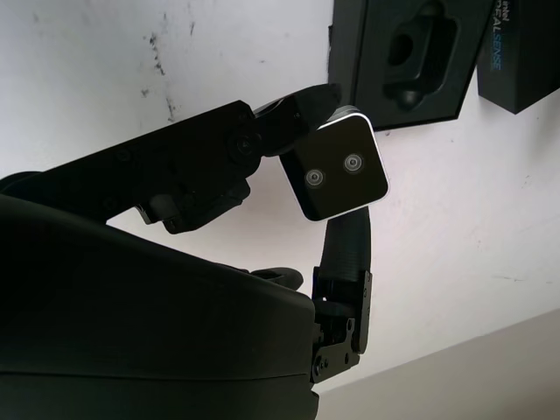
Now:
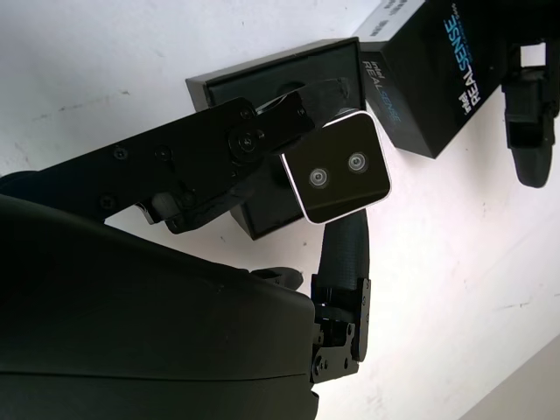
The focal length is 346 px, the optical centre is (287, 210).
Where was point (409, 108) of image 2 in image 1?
[518, 57]
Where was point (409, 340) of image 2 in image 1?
[414, 276]
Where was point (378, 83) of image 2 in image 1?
[498, 25]
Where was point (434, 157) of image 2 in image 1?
[515, 112]
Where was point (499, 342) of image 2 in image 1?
[482, 305]
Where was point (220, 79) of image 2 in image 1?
out of view
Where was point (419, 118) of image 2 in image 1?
[521, 70]
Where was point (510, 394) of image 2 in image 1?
[471, 351]
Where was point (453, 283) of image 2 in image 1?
[470, 240]
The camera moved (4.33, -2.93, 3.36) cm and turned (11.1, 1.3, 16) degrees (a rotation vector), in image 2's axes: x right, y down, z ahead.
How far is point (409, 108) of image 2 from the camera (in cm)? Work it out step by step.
Match in image 1: (518, 57)
Lens distortion: small
With the camera's turn undone = (518, 57) rotated by (-11.1, -1.3, -16) degrees = (452, 82)
Parallax in x = 452 - 409 = 43 px
Pixels from centre = 452 - 287 = 165 px
Depth = (focal length × move right - pixels from centre × move ahead) / parallax = (346 × 4.33 - 165 × 3.36) / 43 = (1498.18 - 554.4) / 43 = 943.78 / 43 = 21.9 cm
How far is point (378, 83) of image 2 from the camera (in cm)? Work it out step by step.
Match in image 1: (498, 25)
Lens distortion: small
With the camera's turn undone = (498, 25) rotated by (-11.1, -1.3, -16) degrees = (425, 62)
Parallax in x = 425 - 378 = 47 px
Pixels from centre = 425 - 287 = 138 px
Depth = (focal length × move right - pixels from centre × move ahead) / parallax = (346 × 4.33 - 138 × 3.36) / 47 = (1498.18 - 463.68) / 47 = 1034.5 / 47 = 22.0 cm
